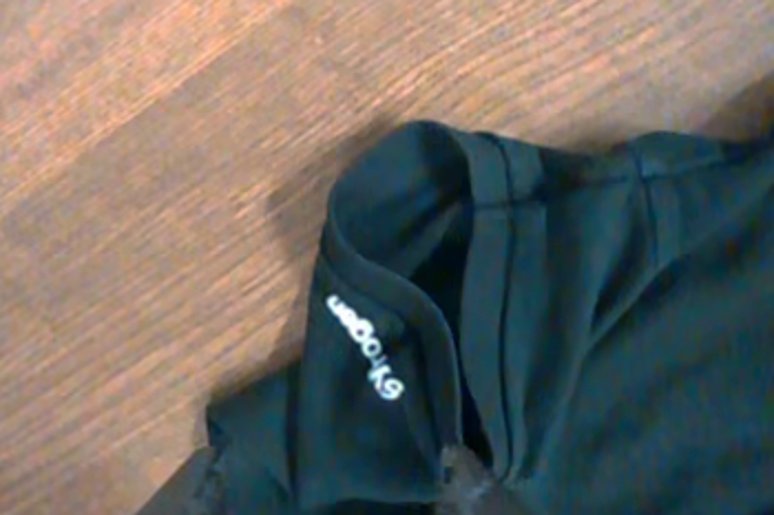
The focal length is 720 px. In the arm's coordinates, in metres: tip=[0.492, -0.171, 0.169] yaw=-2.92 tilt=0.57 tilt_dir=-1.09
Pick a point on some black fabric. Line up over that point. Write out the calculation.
Black fabric: pixel (706, 326)
Going straight down, the gripper lands at: (410, 365)
Error right in the picture ≈ 0.104 m
Error up in the picture ≈ 0.015 m
Picture right, in the arm's axes = (cos(yaw), sin(yaw)) = (cos(-2.92), sin(-2.92)) = (-0.976, -0.220)
Picture up, in the arm's axes = (-sin(yaw), cos(yaw)) = (0.220, -0.976)
Move = error right × picture right + error up × picture up = 0.104 × (-0.976, -0.220) + 0.015 × (0.220, -0.976) = (-0.098, -0.038) m
Goal = tip + move = (0.492, -0.171) + (-0.098, -0.038) = (0.394, -0.209) m
Length of the move = √((-0.098)² + (-0.038)²) = 0.105 m
Lined up before the move (within 0.02 m)? 0.105 ≥ 0.02, so no
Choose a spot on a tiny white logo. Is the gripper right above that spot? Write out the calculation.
Tiny white logo: pixel (359, 326)
Going straight down, the gripper lands at: (410, 365)
Error right in the picture ≈ -0.019 m
Error up in the picture ≈ 0.013 m
Picture right, in the arm's axes = (cos(yaw), sin(yaw)) = (cos(-2.92), sin(-2.92)) = (-0.976, -0.220)
Picture up, in the arm's axes = (-sin(yaw), cos(yaw)) = (0.220, -0.976)
Move = error right × picture right + error up × picture up = -0.019 × (-0.976, -0.220) + 0.013 × (0.220, -0.976) = (0.021, -0.009) m
Goal = tip + move = (0.492, -0.171) + (0.021, -0.009) = (0.513, -0.180) m
Length of the move = √(0.021² + (-0.009)²) = 0.023 m
Lined up (within 0.02 m)? 0.023 ≥ 0.02, so no
